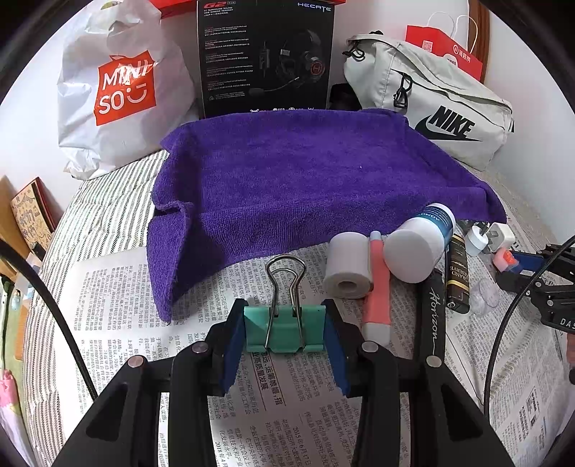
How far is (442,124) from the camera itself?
10.12 inches

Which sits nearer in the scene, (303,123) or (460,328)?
(460,328)

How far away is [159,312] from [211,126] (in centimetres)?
23.7

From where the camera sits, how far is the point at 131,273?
134 millimetres

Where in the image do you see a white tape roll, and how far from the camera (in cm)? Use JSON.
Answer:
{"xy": [347, 266], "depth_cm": 11.5}

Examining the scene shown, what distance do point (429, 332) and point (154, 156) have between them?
363mm

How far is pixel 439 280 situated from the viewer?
0.412ft

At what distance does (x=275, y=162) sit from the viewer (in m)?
0.222

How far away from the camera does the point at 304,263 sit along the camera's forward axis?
0.146 m

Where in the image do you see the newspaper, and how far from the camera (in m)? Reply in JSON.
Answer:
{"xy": [119, 309], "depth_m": 0.115}

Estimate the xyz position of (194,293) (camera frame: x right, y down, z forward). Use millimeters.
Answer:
(-56, 28, 129)

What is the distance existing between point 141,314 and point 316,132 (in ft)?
0.961

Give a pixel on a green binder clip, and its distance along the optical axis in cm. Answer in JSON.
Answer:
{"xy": [284, 332], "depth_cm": 10.8}

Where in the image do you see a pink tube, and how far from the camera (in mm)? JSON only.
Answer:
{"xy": [377, 295], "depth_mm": 120}

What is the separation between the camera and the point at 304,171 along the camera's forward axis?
0.693ft

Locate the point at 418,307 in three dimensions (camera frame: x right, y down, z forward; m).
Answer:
(0.088, 0.038, 0.121)

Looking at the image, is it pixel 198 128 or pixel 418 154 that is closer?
pixel 198 128

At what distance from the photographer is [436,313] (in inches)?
4.32

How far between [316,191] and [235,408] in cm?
17.6

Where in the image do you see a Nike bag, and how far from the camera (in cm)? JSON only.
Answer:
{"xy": [438, 108], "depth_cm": 24.0}

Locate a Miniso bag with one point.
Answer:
(119,97)

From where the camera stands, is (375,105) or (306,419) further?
(375,105)

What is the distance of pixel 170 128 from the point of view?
0.822 feet
